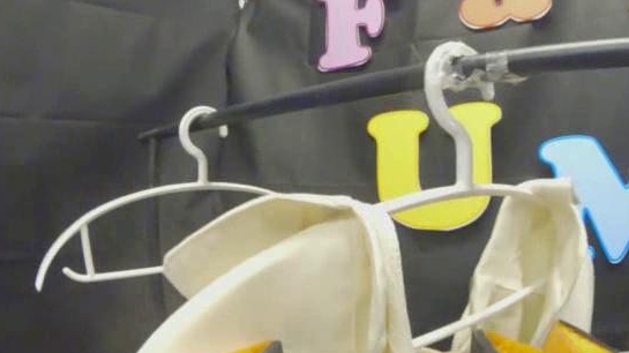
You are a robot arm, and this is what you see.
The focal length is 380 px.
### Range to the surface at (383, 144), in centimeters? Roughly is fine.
Approximately 94 cm.

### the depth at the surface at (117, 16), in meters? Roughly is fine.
Roughly 1.01 m from the viewpoint.

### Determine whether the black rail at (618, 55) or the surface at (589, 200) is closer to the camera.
It looks like the black rail at (618, 55) is nearer.

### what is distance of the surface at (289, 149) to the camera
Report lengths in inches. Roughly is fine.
The camera is 43 in from the surface at (289, 149).

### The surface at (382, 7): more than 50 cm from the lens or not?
Yes

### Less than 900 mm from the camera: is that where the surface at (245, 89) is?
No

